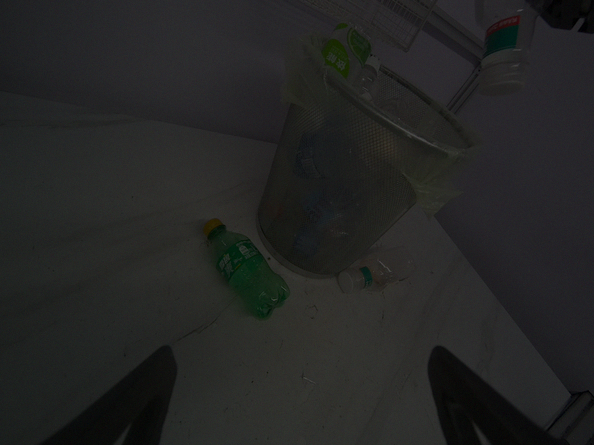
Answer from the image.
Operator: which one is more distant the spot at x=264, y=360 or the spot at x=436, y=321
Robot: spot at x=436, y=321
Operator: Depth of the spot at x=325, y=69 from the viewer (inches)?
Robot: 10.0
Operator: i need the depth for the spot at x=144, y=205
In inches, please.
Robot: 16.1
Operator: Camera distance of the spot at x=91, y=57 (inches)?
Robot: 18.2
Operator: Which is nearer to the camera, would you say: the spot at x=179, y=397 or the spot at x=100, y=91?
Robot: spot at x=179, y=397
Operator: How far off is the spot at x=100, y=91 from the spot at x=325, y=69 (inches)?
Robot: 19.6
